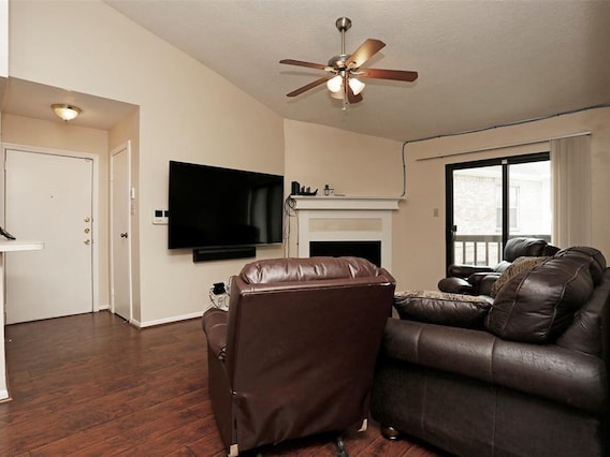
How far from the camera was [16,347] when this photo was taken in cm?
299

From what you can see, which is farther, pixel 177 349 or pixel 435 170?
pixel 435 170

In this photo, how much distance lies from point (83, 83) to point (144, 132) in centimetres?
68

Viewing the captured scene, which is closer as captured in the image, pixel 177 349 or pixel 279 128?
pixel 177 349

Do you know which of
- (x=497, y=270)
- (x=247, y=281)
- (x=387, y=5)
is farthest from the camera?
(x=497, y=270)

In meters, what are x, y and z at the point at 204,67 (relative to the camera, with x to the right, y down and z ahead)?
(-1.22, -1.96, 4.08)

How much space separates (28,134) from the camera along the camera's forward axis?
3.77 metres

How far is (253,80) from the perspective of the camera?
421 cm

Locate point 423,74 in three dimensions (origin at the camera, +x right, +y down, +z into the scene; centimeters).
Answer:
(124, -162, 366)

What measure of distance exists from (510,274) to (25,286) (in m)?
4.93

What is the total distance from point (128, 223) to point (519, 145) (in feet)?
16.4

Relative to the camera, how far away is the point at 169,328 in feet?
11.8

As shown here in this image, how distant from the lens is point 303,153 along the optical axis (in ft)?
17.1

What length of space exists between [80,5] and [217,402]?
372cm

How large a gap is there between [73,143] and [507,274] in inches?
192

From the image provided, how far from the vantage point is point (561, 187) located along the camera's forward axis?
13.8ft

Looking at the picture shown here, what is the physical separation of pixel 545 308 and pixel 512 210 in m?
4.00

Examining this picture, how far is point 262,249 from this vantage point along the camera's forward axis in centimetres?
482

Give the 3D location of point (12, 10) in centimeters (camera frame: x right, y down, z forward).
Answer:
(-247, -184, 276)

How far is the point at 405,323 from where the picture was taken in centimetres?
171

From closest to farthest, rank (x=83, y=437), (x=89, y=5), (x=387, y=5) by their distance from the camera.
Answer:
(x=83, y=437), (x=387, y=5), (x=89, y=5)

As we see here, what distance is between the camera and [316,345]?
4.81 feet
